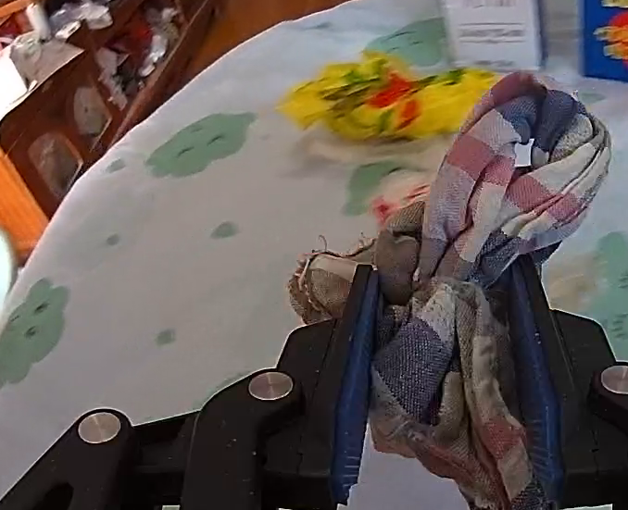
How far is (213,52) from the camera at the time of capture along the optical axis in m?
1.883

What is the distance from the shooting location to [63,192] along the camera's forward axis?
1246mm

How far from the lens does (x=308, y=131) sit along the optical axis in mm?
318

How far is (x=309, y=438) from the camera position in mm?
76

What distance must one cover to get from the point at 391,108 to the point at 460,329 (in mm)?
197

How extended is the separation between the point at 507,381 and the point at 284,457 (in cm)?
3.9

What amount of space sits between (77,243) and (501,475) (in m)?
0.276

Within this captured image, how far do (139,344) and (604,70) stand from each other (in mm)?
277

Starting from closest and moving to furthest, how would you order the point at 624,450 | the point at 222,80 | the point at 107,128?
1. the point at 624,450
2. the point at 222,80
3. the point at 107,128

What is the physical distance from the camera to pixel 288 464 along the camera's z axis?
0.073 meters

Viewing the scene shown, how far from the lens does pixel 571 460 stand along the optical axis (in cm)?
6.4

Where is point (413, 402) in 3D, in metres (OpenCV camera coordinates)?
(0.016, 0.025, 0.094)

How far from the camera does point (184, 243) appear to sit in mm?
282

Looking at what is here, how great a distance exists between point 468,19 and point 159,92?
1.526 meters

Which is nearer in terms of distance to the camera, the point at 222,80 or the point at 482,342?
the point at 482,342

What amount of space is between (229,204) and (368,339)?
0.210 metres

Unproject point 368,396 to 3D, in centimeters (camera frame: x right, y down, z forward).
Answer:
(0.8, 2.4, 9.3)

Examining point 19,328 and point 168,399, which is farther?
point 19,328

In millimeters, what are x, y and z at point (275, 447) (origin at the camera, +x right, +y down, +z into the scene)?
(-6, 27, 76)

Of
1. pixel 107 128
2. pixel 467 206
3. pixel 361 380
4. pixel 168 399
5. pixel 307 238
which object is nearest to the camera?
pixel 361 380

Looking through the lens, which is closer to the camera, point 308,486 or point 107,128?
point 308,486

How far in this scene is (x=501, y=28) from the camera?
28.8 centimetres

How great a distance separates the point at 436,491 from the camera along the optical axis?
170mm
